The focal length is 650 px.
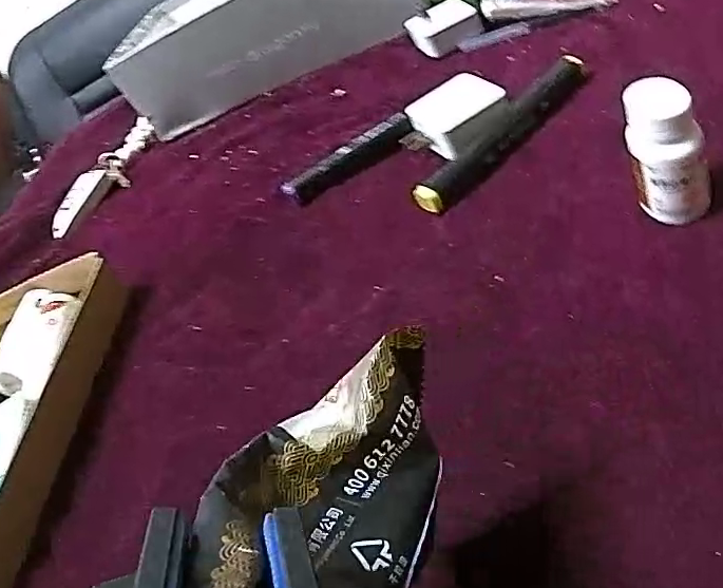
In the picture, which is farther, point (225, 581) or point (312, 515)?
point (312, 515)

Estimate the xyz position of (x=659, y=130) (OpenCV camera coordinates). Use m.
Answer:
(0.123, -0.068, 0.240)

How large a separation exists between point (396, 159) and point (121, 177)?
0.31 m

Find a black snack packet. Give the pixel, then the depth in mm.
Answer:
[338, 488], 126 mm

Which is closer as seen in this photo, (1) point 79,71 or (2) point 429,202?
(2) point 429,202

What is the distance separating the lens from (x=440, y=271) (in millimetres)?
312

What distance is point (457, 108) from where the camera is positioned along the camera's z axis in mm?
367

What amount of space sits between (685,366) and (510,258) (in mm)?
103

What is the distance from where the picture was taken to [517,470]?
22.0 centimetres

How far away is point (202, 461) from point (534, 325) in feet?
0.53

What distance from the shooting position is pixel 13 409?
0.33 meters

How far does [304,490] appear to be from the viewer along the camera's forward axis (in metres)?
0.12

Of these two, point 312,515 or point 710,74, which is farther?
point 710,74

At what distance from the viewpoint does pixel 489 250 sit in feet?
1.01

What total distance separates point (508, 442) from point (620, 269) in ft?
0.30

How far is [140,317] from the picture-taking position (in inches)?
15.91

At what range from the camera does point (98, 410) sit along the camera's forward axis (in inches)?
13.90

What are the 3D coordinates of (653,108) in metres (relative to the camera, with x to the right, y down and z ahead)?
(0.122, -0.077, 0.241)
